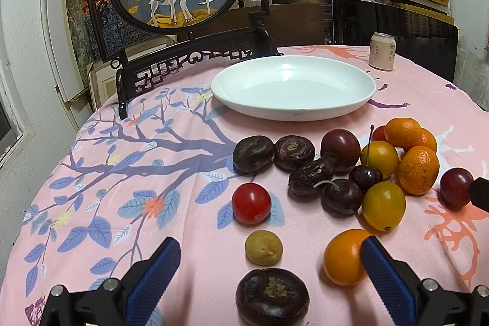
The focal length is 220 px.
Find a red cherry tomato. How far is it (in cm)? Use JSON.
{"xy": [250, 200], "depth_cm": 16.0}
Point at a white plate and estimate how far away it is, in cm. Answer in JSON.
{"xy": [280, 87], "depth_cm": 35.2}
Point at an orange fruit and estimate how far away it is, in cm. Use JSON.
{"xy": [344, 269], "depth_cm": 11.3}
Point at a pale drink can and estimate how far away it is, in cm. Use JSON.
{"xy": [382, 54], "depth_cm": 41.5}
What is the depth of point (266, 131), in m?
0.26
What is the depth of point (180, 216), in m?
0.18
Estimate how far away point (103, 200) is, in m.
0.20
